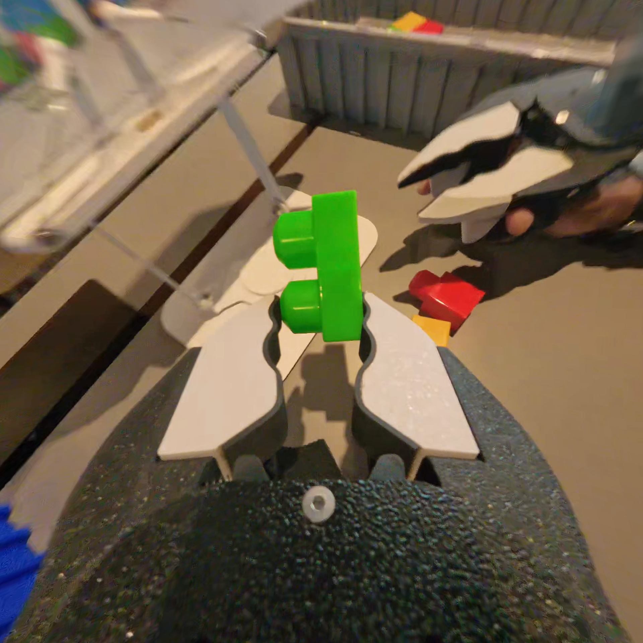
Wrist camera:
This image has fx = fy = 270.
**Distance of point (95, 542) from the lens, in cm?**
4.7 cm

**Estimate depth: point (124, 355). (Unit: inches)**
11.5 in

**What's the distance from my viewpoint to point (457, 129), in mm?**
196 mm

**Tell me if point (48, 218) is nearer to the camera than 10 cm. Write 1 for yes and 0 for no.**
0

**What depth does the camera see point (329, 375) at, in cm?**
25.4 cm

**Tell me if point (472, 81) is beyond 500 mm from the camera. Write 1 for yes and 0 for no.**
0

